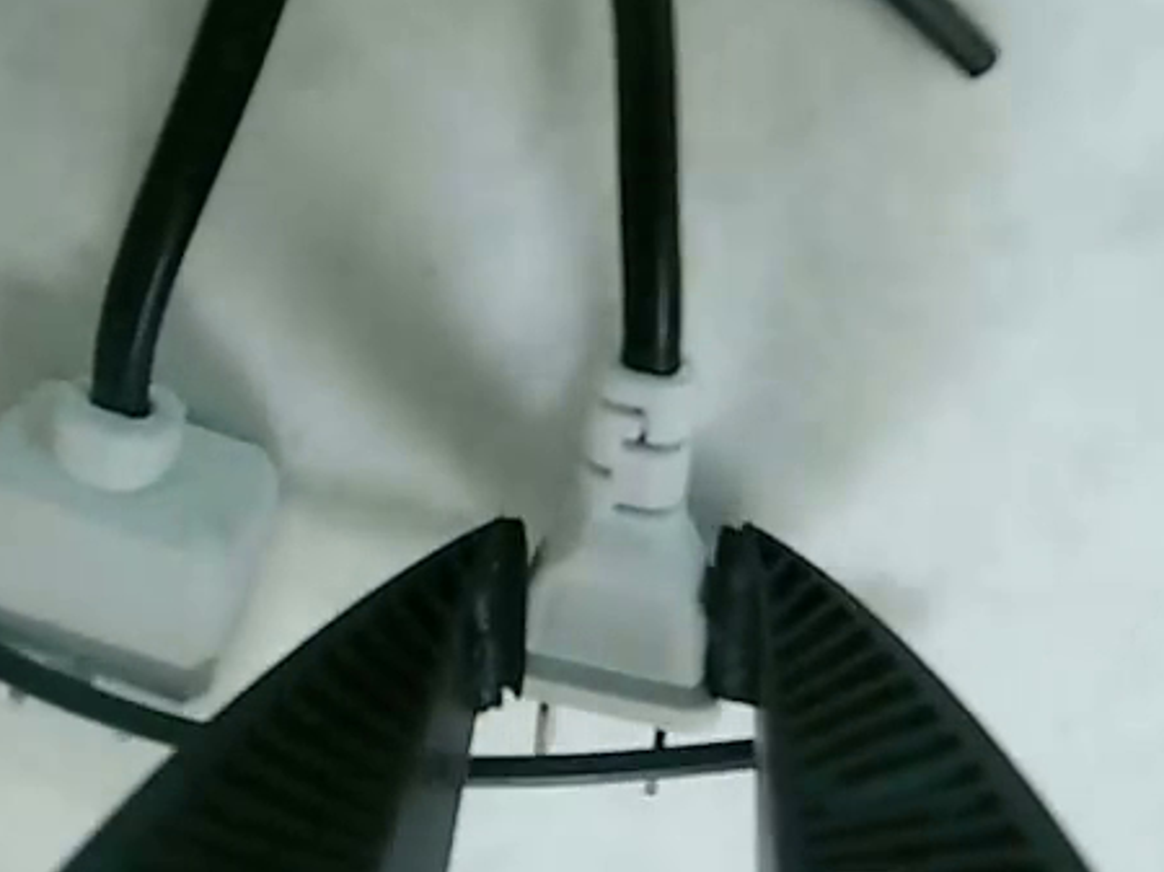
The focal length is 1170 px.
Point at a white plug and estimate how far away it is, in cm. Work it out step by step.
Position in the image: (616, 622)
Edges: (544, 548), (704, 548)
Span in pixels = 704 - 544 = 160 px
Physical span ≈ 1.6 cm
Depth = focal length × physical span / span in pixels = 1170 × 1.6 / 160 = 11.7 cm
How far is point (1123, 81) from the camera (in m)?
0.096
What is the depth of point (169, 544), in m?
0.120
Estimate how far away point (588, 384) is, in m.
0.121
